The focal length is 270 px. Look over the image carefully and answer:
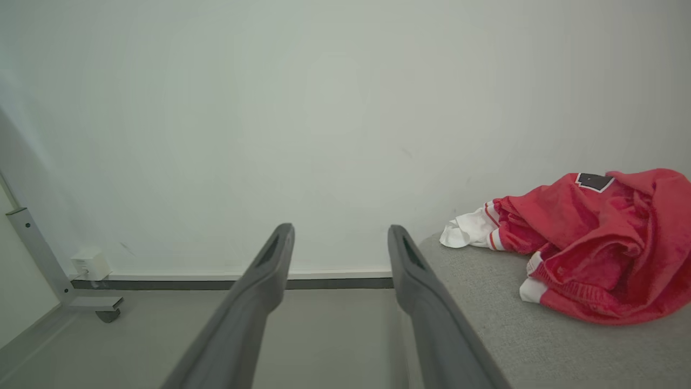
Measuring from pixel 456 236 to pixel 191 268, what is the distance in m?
0.83

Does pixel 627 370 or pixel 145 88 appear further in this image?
pixel 145 88

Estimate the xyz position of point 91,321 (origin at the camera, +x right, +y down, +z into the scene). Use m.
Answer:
(-0.792, 0.332, 0.792)

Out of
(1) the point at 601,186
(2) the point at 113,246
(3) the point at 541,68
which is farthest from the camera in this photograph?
(2) the point at 113,246

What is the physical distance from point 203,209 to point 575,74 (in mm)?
966

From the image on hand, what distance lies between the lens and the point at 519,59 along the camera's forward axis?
538 millimetres

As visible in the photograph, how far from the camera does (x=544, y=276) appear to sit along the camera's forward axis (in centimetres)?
26.6

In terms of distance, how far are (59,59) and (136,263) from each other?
60.8cm

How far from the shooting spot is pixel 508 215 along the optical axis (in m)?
0.37

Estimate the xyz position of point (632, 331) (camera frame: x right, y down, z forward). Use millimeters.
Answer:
(259, 104, 222)

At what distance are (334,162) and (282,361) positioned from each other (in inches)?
20.00

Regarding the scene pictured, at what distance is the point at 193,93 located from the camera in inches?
24.70

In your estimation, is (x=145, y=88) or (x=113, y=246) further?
(x=113, y=246)

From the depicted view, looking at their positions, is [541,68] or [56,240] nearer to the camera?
[541,68]

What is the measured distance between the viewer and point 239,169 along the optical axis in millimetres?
702

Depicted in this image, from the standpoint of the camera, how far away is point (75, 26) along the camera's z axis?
57.5 cm

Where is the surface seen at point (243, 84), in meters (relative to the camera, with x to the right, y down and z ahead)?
(-0.235, -0.304, 0.610)

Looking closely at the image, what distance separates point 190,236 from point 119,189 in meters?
0.24

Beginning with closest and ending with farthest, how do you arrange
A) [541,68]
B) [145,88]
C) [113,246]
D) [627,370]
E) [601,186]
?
[627,370] → [601,186] → [541,68] → [145,88] → [113,246]

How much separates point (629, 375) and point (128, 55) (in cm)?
97.9

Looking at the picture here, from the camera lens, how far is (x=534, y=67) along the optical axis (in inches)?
21.29

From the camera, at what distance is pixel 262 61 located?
0.59 meters

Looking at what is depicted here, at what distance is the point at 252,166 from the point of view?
0.69 metres
